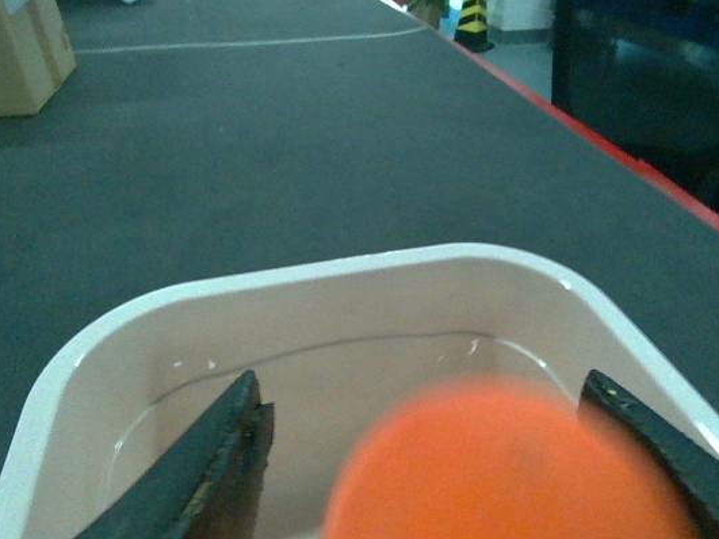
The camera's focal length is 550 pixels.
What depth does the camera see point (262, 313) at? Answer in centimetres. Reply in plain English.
The estimated depth of point (262, 313) from the camera is 25 centimeters.

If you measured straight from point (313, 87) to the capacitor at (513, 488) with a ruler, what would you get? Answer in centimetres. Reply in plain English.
The distance of point (313, 87) from the capacitor at (513, 488) is about 94 centimeters.

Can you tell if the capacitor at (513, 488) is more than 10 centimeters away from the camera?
no

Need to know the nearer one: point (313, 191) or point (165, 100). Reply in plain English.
Out of point (313, 191) and point (165, 100), closest to the camera is point (313, 191).

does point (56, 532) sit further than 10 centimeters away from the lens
yes

